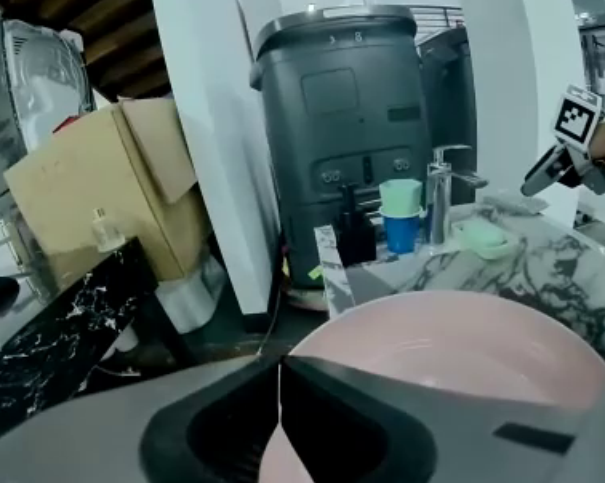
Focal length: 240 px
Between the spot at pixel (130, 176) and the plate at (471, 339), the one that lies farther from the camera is the spot at pixel (130, 176).
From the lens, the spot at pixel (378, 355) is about twenty centimetres away.
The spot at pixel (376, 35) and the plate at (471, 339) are eighty centimetres apart.
